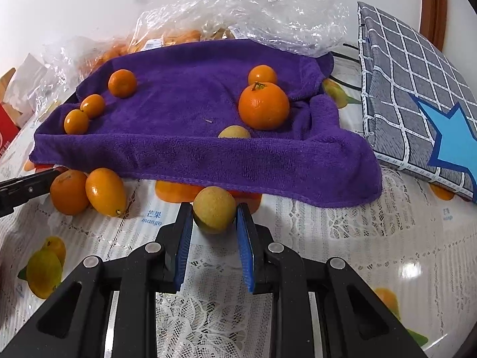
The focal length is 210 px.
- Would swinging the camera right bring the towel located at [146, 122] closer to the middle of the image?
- no
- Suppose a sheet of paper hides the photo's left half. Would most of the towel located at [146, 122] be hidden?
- yes
